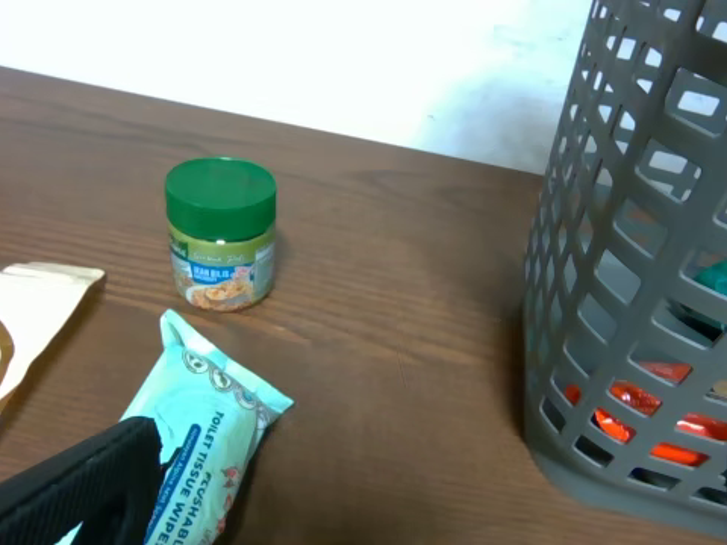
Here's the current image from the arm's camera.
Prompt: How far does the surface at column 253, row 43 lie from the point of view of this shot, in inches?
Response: That's 21.9 inches.

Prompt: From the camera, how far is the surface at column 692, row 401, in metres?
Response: 0.196 metres or so.

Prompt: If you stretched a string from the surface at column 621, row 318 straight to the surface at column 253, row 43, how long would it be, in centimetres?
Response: 50.9 centimetres

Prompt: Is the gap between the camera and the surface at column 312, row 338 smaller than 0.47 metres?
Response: Yes

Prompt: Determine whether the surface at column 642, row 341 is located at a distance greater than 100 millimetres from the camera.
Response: Yes

